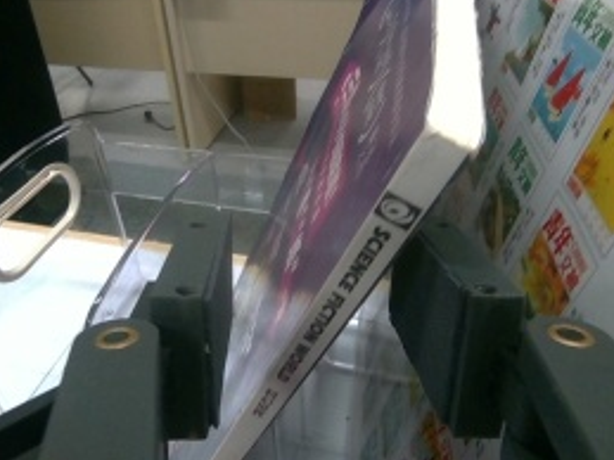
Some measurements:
Query: Can you see whether the point at (x=603, y=266) or the point at (x=534, y=254) is farther from the camera?
A: the point at (x=534, y=254)
B: the point at (x=603, y=266)
Result: A
Query: Which of the point at (x=188, y=345) and the point at (x=200, y=164) is at the greater distance from the camera?
A: the point at (x=200, y=164)
B: the point at (x=188, y=345)
Result: A
Query: What's the distance to the point at (x=124, y=84) from the camera position?
A: 226.7 centimeters
B: 407.0 centimeters
C: 126.3 centimeters
D: 730.5 centimeters
Result: A
